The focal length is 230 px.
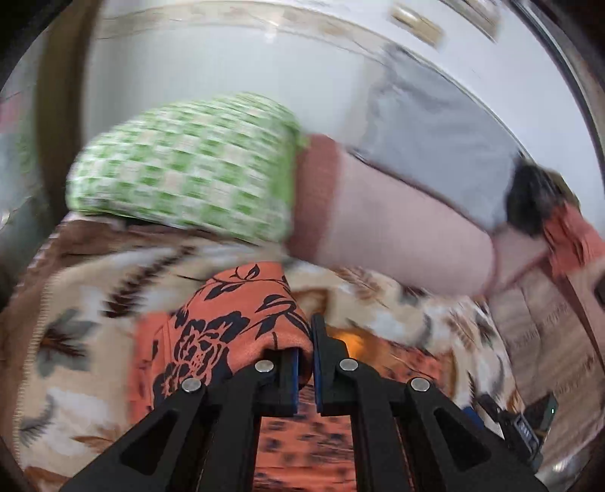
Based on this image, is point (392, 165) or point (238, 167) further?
point (392, 165)

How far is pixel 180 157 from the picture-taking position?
352 mm

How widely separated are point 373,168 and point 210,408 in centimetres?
61.6

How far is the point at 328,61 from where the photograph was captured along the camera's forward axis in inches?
18.50

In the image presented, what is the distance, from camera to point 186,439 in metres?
0.04

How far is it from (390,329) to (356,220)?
0.830 feet

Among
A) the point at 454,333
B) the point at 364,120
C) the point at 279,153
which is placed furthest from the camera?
the point at 364,120

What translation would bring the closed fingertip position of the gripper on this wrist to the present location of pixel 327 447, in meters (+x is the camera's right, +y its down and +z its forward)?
(0.037, 0.234, 0.122)

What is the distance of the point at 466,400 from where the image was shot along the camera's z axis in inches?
14.80

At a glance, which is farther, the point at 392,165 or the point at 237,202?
the point at 392,165

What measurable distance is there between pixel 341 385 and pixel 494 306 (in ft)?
3.07

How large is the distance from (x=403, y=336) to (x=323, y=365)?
0.46m

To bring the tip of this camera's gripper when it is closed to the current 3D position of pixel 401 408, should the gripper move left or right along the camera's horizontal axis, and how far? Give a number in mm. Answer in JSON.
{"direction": "right", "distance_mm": 34}

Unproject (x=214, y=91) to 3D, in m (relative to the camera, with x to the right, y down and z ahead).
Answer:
(-0.269, -0.520, 0.537)

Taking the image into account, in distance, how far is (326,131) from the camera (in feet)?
2.04

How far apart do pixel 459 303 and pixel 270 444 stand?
0.70 metres

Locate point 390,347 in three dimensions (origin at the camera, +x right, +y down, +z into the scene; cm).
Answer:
(18.0, 17.7, 42.3)

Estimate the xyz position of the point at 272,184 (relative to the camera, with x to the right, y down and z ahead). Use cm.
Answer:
(-5.6, -14.2, 42.2)

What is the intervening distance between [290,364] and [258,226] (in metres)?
0.34

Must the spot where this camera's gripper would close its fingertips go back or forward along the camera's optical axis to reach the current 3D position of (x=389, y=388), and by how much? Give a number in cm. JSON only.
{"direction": "back", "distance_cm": 6.4}

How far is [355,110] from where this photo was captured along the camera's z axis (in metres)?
0.57

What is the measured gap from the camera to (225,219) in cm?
38.5

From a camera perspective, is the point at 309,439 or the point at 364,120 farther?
the point at 364,120

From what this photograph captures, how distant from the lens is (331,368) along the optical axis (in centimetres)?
7.8

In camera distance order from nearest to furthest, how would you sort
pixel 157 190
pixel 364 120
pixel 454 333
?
pixel 157 190 < pixel 454 333 < pixel 364 120

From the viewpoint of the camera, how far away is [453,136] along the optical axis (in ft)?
1.54

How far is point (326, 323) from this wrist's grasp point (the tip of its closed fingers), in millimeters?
314
